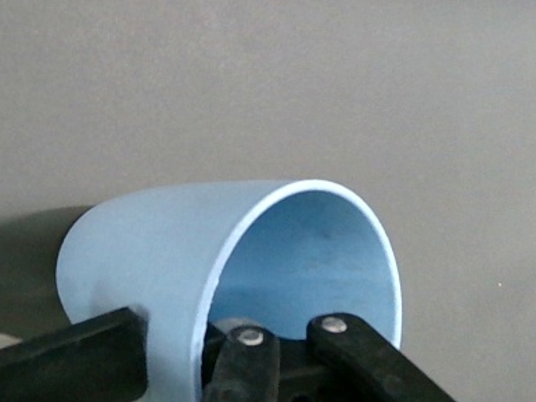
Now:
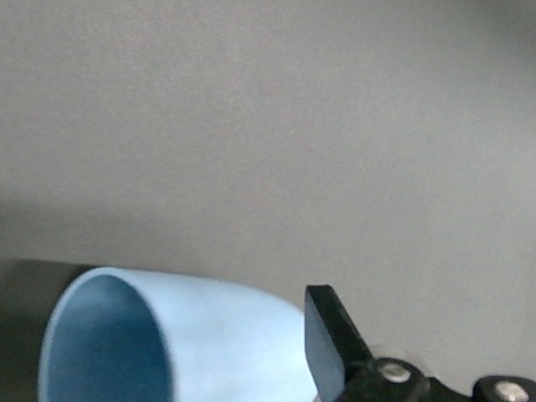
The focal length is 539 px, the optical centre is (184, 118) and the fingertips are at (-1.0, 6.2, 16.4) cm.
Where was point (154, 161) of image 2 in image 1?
[162, 145]
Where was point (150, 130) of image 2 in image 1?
[150, 117]
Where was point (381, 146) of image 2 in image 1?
[384, 66]
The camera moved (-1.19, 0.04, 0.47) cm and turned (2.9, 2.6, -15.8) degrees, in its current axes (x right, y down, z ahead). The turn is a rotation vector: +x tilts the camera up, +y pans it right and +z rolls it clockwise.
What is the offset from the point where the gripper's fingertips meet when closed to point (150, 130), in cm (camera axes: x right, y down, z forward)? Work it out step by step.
Same point in image 1: (150, 117)
Lens distortion: small
Corrected for the turn = (150, 117) rotated by (-2.9, -2.6, 15.8) degrees = (123, 131)
Parallax in x = 123 − 150 = -27 px
Pixels from centre = 123 − 184 = -61 px
Depth = (focal length × move right − pixels from centre × move ahead) / parallax = (539 × (-1.19) − (-61) × 0.47) / (-27) = (-641.41 − (-28.67)) / (-27) = -612.74 / (-27) = 22.7 cm
Right of the camera = (x − centre x) × depth / focal length = (150 − 184) × 22.7 / 539 = -1.4 cm
Down from the camera = (y − centre y) × depth / focal length = (130 − 118) × 22.7 / 539 = 0.5 cm
From the fingertips = (right, down, depth) − fingertips = (-1.4, 0.5, 22.7) − (-1.0, 6.2, 16.4) = (-0.4, -5.7, 6.3) cm
Between the fingers? no
